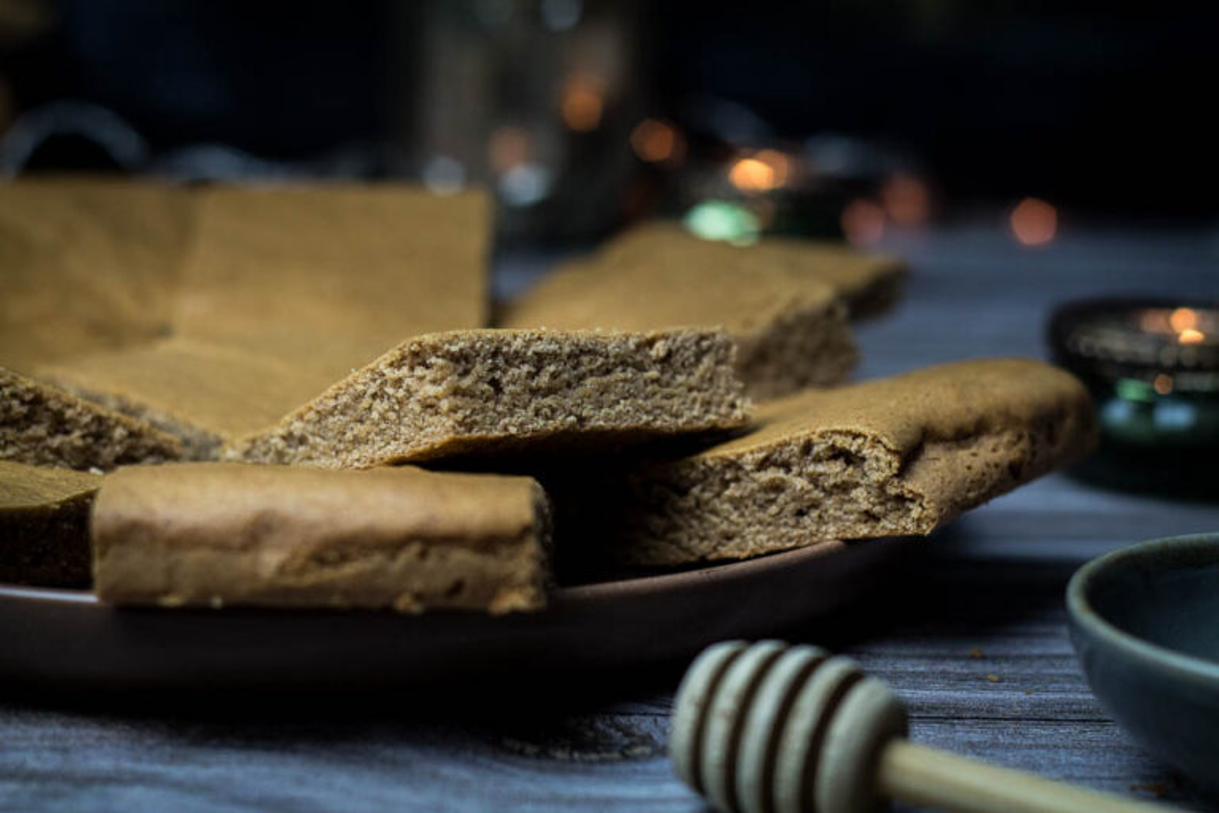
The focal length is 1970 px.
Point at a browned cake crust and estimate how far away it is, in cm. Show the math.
Position in the image: (515, 397)
Opposite edges: (229, 450), (729, 373)
Apparent size = √((729 − 229)² + (450 − 373)²) = 506 px
True size ≈ 8.0 cm
Distance = focal length × true size ÷ apparent size = 1970 × 8.0 ÷ 506 = 31.1 cm
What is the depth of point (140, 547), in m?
0.278
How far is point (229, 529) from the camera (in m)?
0.278
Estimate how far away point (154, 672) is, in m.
0.286
